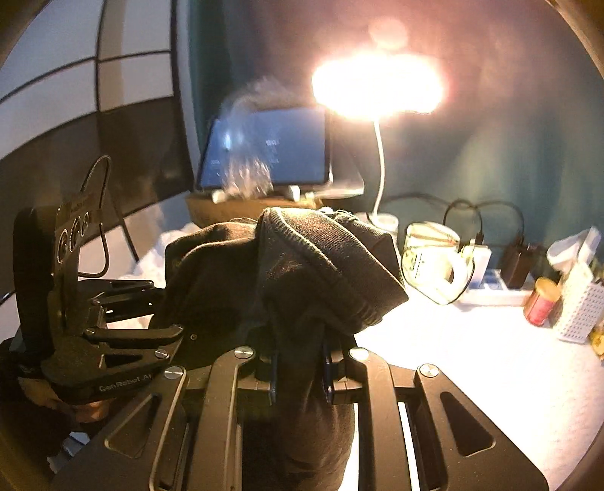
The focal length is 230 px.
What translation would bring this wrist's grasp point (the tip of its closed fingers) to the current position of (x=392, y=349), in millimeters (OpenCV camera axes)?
(114, 92, 125)

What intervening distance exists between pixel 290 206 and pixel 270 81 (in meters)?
0.278

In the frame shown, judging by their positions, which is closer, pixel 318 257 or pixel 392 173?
pixel 318 257

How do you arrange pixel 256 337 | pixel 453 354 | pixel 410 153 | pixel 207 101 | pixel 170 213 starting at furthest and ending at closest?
pixel 170 213 → pixel 207 101 → pixel 410 153 → pixel 453 354 → pixel 256 337

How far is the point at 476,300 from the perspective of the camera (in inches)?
11.06

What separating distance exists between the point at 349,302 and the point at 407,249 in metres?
0.291

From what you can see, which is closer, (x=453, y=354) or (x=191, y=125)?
(x=453, y=354)

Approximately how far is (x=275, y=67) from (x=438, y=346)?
0.555 meters

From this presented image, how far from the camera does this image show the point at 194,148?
1.521 ft

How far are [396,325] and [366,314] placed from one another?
0.228 m

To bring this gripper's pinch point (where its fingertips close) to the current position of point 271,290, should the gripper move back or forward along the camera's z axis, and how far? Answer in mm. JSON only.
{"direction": "back", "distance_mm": 27}

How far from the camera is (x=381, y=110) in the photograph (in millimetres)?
252

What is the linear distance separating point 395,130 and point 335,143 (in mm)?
102

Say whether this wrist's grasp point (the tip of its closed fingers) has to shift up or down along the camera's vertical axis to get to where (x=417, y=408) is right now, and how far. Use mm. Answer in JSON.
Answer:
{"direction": "down", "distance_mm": 17}

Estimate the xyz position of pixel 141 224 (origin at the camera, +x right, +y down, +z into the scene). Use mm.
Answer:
(-351, -49, 427)

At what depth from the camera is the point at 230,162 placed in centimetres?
36.1

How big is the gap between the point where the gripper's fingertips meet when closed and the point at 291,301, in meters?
0.030

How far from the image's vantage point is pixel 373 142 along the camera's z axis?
33.0cm

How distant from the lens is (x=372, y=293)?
3.95 inches

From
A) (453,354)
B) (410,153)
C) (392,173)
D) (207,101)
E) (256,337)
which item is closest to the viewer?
(256,337)

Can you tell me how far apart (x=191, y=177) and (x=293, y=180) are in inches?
11.77

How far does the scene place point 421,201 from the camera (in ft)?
1.216

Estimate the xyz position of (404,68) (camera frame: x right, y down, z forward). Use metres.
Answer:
(0.120, -0.205, 0.190)

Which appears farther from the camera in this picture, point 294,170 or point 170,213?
point 170,213

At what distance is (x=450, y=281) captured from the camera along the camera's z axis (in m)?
0.302

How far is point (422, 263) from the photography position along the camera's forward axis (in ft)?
1.066

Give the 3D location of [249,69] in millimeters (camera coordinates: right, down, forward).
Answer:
(-113, -390, 397)
